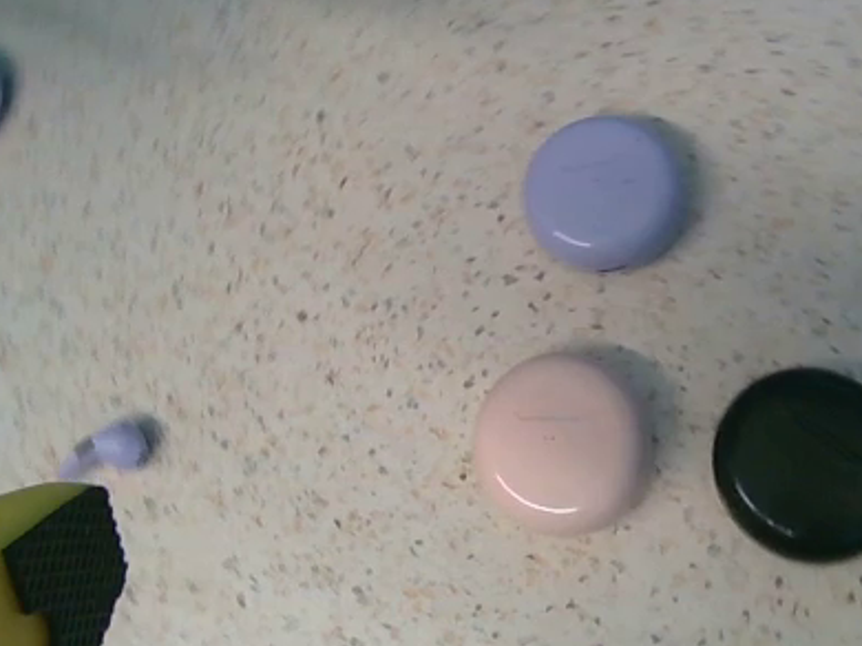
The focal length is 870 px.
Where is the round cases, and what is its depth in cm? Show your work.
Location: (608, 191)
Edge pixels: (524, 193), (692, 193)
Size in pixels = 692 − 524 = 168 px
True size ≈ 5.0 cm
Depth = focal length × true size / size in pixels = 870 × 5.0 / 168 = 25.9 cm
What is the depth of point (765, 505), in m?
0.21
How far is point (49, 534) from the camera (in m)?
0.08
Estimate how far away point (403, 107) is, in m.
0.31
